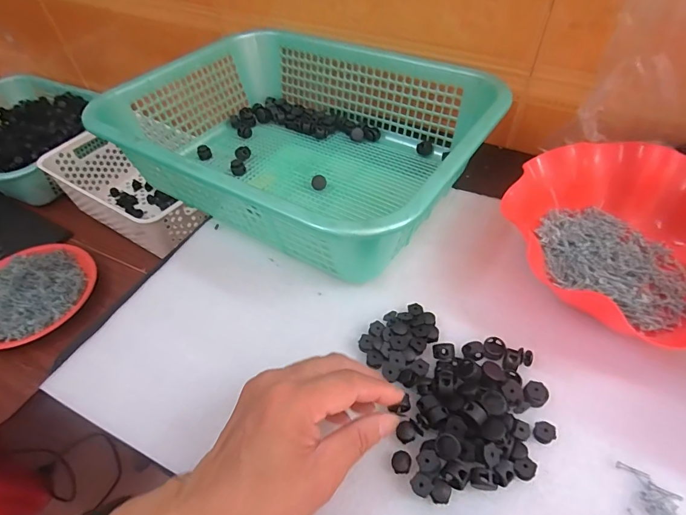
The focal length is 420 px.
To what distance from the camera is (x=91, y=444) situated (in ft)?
3.533

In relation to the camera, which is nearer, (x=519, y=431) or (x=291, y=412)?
(x=291, y=412)

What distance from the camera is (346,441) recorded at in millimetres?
246

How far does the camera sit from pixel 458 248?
421 millimetres

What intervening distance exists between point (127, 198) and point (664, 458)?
0.866 m

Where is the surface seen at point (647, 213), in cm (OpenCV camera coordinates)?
(29.7, -4.3, 40.8)

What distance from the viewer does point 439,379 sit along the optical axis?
1.003 feet

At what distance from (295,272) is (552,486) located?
26.3 centimetres

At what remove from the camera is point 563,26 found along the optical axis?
1.389ft

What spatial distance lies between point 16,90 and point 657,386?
1.342 m

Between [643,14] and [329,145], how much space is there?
0.337 m

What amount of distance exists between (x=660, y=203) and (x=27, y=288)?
0.828m

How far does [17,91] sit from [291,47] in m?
0.853

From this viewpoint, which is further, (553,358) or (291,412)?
(553,358)

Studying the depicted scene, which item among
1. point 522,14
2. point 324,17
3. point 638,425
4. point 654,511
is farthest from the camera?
point 324,17

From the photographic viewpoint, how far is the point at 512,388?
0.303 meters

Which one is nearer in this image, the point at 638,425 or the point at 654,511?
the point at 654,511

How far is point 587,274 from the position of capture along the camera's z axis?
0.369 m

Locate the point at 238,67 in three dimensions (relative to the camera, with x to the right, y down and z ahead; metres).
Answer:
(-0.146, -0.265, 0.584)

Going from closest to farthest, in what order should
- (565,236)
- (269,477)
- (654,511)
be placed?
1. (269,477)
2. (654,511)
3. (565,236)

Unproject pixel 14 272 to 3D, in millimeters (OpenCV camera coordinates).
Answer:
(-508, 23, 647)

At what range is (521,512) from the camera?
26.8 cm

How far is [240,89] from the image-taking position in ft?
1.960
